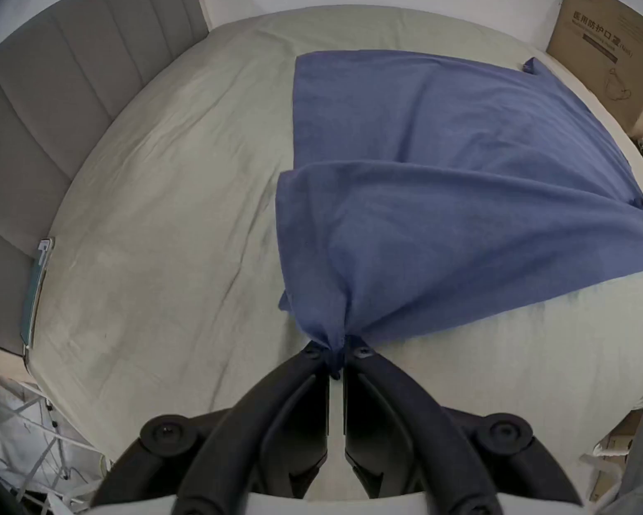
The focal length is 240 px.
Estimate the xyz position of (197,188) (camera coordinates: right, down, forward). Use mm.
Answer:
(-112, -59, 186)

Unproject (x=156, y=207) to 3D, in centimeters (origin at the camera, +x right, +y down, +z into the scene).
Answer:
(-15.6, -4.4, 18.5)

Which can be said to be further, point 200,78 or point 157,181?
point 200,78

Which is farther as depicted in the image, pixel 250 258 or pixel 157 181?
pixel 157 181

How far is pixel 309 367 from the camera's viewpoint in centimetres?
8.2

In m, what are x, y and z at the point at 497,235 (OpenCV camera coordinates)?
(0.121, -0.013, 0.133)

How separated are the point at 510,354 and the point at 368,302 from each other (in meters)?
0.109

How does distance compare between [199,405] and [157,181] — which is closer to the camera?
[199,405]

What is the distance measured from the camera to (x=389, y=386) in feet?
0.219

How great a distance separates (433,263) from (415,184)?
2.33 inches

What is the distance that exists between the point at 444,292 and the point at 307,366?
94 millimetres

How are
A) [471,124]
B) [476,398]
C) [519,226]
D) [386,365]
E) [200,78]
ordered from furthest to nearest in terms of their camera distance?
[200,78] > [471,124] > [519,226] > [476,398] > [386,365]

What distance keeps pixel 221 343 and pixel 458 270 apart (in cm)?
15.6

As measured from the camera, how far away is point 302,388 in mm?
72

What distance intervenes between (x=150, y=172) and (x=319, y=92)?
0.211m

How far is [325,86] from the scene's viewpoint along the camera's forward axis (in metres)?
0.228

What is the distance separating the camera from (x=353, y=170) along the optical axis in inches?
6.08

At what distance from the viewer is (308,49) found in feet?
0.955

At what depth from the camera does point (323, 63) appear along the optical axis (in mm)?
254

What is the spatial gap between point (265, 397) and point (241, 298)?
90mm

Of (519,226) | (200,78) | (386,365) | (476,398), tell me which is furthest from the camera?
(200,78)

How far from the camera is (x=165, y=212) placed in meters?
0.182

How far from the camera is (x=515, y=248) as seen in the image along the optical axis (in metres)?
0.129
